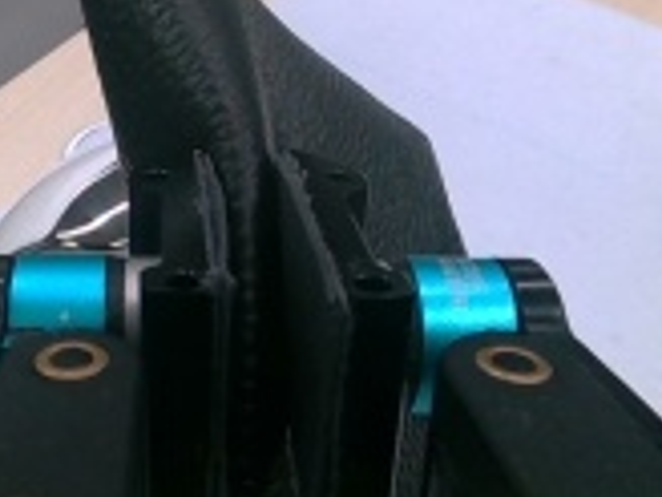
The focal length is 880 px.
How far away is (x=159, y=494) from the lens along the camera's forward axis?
8.6 centimetres

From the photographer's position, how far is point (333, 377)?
84mm

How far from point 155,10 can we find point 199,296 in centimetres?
5.3

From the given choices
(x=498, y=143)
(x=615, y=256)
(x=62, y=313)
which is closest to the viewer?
(x=62, y=313)

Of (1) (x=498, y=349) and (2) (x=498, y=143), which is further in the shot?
(2) (x=498, y=143)

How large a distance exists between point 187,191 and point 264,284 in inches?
0.54

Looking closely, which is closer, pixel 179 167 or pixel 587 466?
pixel 587 466

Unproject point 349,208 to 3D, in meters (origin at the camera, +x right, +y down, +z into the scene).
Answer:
(0.002, -0.005, 0.101)

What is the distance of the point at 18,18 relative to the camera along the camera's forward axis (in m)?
1.441

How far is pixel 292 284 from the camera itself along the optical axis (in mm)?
96

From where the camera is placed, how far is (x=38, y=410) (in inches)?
2.55

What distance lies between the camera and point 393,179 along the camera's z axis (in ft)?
0.569

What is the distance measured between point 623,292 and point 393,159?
218 millimetres

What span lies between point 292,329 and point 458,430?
0.085 feet

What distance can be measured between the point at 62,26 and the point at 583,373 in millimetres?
1494

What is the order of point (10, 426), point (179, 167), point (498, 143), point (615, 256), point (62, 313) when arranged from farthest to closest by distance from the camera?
point (498, 143) > point (615, 256) > point (179, 167) > point (62, 313) > point (10, 426)

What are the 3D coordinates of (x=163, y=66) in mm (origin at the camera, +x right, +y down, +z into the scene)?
(-23, -24, 115)

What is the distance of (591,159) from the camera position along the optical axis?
41.3cm

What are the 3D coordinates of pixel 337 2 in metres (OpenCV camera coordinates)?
(0.002, -0.130, 0.467)

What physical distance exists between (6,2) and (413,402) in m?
1.559

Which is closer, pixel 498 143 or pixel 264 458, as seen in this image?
pixel 264 458

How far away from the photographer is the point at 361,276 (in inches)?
3.40

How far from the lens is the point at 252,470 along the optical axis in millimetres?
100
